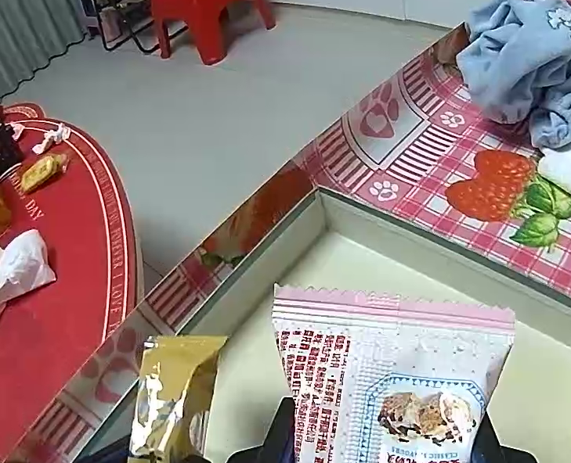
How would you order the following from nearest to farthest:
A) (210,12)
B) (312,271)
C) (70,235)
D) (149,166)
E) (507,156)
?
(312,271)
(507,156)
(70,235)
(149,166)
(210,12)

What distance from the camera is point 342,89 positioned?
144.7cm

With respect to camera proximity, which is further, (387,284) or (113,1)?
(113,1)

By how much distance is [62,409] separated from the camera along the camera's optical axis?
0.233m

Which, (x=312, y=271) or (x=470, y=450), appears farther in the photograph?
(x=312, y=271)

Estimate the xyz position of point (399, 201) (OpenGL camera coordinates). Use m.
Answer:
(0.074, 0.020, -0.311)

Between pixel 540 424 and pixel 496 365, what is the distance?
13.3 cm

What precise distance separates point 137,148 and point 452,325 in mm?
1579

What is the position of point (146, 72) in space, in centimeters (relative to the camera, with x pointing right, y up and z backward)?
(-61.7, 68.9, -196.2)

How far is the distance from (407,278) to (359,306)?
0.165 metres

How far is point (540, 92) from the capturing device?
0.302m

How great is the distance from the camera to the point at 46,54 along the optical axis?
2593 mm

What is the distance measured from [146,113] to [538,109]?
5.228 ft

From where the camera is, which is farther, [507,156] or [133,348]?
[507,156]

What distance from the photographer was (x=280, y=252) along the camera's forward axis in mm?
278

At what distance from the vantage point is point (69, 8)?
100.26 inches

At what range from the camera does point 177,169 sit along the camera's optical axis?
4.605 feet

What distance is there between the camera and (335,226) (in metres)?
0.298

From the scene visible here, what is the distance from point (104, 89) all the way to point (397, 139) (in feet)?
6.424

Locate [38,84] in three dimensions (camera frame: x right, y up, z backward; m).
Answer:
(-1.438, 0.859, -2.427)

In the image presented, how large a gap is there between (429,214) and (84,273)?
404mm

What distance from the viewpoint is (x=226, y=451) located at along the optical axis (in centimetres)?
22.5

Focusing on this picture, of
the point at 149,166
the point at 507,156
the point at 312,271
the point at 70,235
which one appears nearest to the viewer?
the point at 312,271
